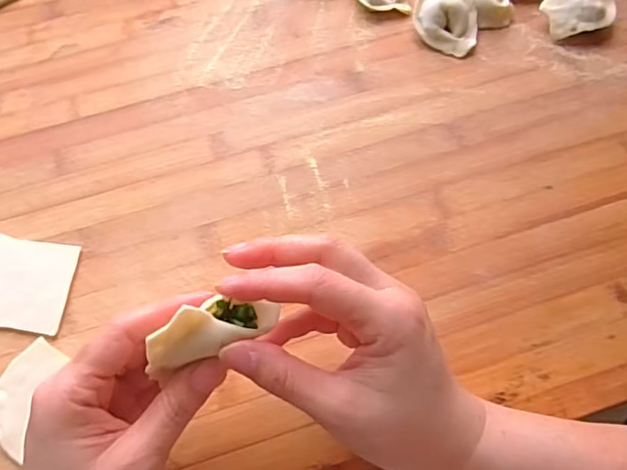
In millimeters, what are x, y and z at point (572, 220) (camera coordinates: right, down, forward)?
(155, -9, 331)

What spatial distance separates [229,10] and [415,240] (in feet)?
0.78

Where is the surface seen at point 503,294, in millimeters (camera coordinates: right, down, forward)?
(107, 34, 311)

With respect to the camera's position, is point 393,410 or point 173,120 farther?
point 173,120

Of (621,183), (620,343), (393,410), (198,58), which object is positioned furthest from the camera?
(198,58)

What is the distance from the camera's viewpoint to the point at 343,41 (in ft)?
1.30

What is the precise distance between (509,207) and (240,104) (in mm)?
189

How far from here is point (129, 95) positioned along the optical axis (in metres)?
0.38

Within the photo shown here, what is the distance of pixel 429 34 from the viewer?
0.39 metres

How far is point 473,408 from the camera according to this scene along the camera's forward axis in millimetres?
241

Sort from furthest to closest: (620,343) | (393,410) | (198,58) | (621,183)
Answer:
1. (198,58)
2. (621,183)
3. (620,343)
4. (393,410)

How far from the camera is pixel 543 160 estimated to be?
1.152ft

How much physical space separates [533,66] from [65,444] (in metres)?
0.36

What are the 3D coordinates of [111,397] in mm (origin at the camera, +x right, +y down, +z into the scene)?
(-88, 71, 233)

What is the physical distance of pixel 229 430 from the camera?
0.28m

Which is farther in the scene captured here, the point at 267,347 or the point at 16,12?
the point at 16,12

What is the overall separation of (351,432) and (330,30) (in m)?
0.30

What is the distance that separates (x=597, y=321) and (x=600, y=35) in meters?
0.22

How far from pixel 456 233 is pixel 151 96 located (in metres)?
0.23

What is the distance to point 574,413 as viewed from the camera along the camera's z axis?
0.938ft

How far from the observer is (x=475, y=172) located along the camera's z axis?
348mm

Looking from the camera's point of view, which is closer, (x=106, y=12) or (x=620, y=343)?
(x=620, y=343)

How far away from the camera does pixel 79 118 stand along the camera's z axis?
371mm
